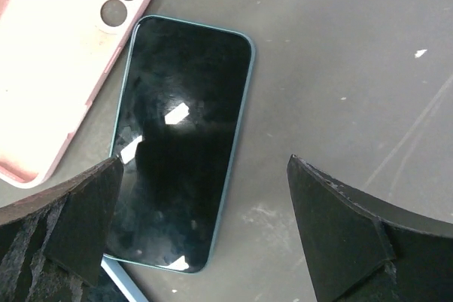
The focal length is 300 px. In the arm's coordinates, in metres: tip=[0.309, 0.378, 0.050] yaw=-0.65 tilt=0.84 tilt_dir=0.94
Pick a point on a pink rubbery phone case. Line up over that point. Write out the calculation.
Pink rubbery phone case: pixel (45, 50)
Going straight down, the gripper lands at: (206, 156)
Error right in the image ≈ -0.096 m
Error up in the image ≈ 0.062 m
Image right, in the arm's axes = (cos(yaw), sin(yaw)) = (cos(-0.65), sin(-0.65)) = (0.796, -0.605)
Image up, in the arm's axes = (-sin(yaw), cos(yaw)) = (0.605, 0.796)
Move = error right × image right + error up × image up = -0.096 × (0.796, -0.605) + 0.062 × (0.605, 0.796) = (-0.039, 0.107) m
Goal = tip + move = (0.309, 0.378) + (-0.039, 0.107) = (0.270, 0.485) m
Length of the move = √((-0.039)² + 0.107²) = 0.114 m
Lined up before the move (within 0.02 m)? 0.114 ≥ 0.02, so no
